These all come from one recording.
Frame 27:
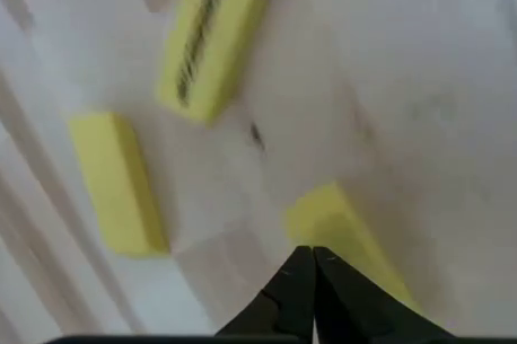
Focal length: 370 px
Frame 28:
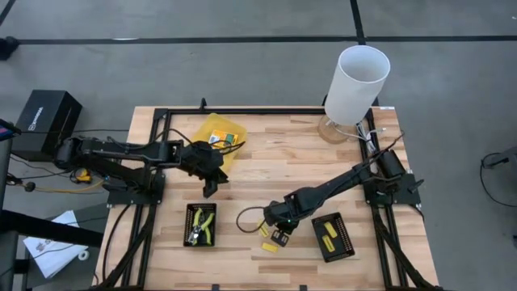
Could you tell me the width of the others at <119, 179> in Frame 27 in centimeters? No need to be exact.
2 cm
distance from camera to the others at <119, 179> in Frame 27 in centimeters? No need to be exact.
13 cm
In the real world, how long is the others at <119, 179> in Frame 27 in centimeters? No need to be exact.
5 cm
